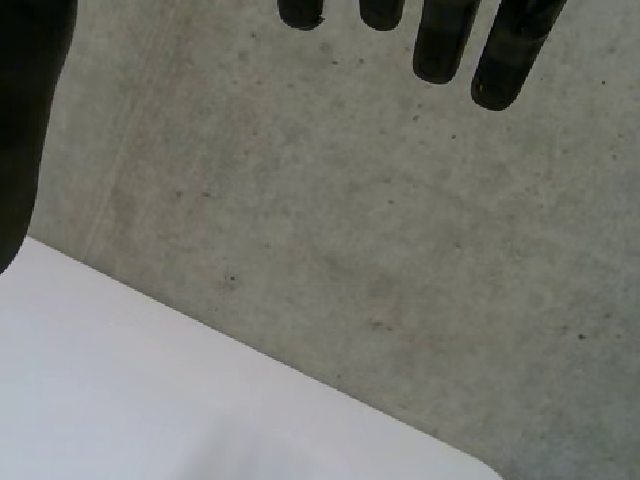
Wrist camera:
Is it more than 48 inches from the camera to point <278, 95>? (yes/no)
no
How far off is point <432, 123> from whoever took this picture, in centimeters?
65.5 centimeters
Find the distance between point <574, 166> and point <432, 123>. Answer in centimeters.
17.2 centimeters
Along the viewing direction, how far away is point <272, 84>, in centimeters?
66.3 centimeters
